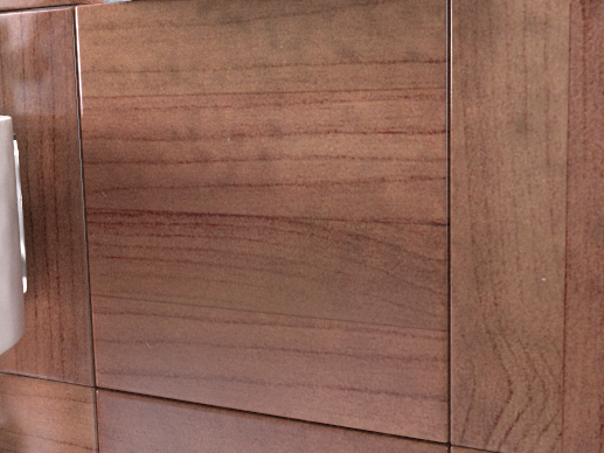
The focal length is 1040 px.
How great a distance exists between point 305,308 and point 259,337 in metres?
0.05

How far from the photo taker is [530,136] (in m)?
0.66

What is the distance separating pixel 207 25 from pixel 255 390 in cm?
28

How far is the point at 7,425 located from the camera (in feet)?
3.04

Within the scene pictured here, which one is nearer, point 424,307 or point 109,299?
point 424,307

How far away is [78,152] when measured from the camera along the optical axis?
0.84 metres

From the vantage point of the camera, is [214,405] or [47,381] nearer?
[214,405]

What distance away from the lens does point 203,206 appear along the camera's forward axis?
0.79m

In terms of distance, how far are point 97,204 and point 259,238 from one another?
156mm

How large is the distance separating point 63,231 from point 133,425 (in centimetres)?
17

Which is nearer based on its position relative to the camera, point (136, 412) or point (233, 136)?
point (233, 136)

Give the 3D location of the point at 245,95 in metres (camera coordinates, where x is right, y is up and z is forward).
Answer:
(-0.04, 0.10, 0.76)

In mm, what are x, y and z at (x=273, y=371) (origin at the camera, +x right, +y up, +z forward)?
(-21, -110, 780)

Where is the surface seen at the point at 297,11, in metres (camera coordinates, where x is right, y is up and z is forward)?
(0.00, 0.15, 0.73)

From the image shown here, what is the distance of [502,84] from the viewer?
2.19 ft

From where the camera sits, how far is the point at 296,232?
0.75m

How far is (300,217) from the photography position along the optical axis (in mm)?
751

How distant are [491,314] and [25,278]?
0.39m

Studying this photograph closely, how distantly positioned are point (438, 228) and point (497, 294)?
0.06 meters

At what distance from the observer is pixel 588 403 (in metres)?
0.67

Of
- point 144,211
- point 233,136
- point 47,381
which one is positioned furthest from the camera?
point 47,381

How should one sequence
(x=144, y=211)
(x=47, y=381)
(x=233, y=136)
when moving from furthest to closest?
1. (x=47, y=381)
2. (x=144, y=211)
3. (x=233, y=136)

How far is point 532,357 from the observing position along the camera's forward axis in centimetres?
68
